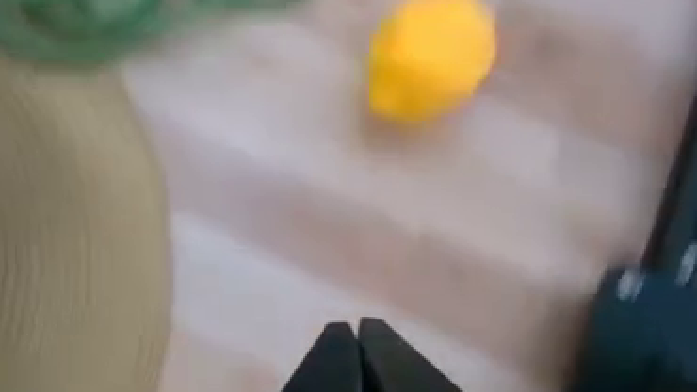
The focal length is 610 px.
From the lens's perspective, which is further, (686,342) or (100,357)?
(686,342)

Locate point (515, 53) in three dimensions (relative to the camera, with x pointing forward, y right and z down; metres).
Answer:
(0.316, 0.081, -0.070)

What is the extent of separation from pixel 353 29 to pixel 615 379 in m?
0.198

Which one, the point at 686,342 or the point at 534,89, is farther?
the point at 534,89

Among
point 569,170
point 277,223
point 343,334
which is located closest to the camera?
point 343,334

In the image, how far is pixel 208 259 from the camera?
26.2 cm

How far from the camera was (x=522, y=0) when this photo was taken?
1.063 feet

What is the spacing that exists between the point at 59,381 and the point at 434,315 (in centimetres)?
16.6

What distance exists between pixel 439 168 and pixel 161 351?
153 mm

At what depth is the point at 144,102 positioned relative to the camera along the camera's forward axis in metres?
0.272

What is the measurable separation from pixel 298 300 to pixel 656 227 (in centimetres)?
17.7

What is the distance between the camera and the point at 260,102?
0.930ft

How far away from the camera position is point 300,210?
0.904ft

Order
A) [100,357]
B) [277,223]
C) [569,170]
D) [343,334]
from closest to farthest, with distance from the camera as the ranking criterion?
1. [343,334]
2. [100,357]
3. [277,223]
4. [569,170]

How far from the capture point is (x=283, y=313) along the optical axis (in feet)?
0.863

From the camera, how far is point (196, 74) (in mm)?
280

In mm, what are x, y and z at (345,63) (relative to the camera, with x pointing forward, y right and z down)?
(297, -2, -63)

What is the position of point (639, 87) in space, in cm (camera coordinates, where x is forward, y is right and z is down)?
(32.6, 14.6, -5.4)

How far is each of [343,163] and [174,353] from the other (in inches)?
4.52

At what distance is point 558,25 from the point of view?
32.5cm

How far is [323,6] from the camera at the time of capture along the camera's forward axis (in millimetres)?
301

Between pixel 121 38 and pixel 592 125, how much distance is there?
0.232 meters

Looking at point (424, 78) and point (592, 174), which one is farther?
point (592, 174)
